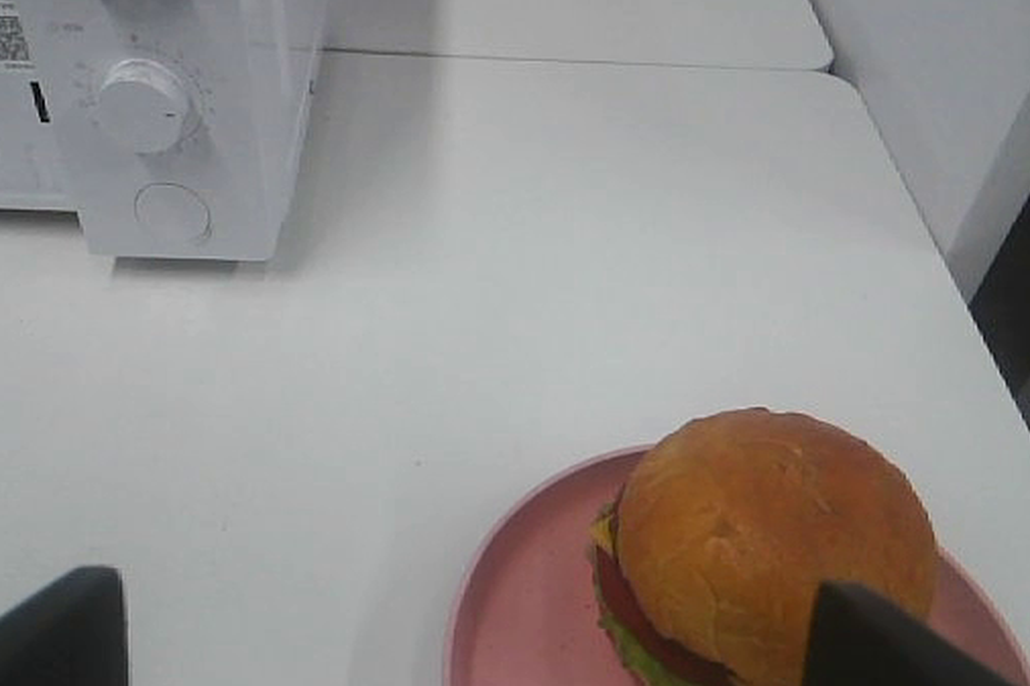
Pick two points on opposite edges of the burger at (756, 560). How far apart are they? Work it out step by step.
Real span ≈ 10.8 cm
Endpoints: (634, 673), (877, 450)
Apparent span = √((877 − 634)² + (673 − 450)²) = 330 px
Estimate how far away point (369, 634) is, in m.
0.38
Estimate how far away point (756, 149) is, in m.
0.60
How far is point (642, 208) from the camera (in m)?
0.56
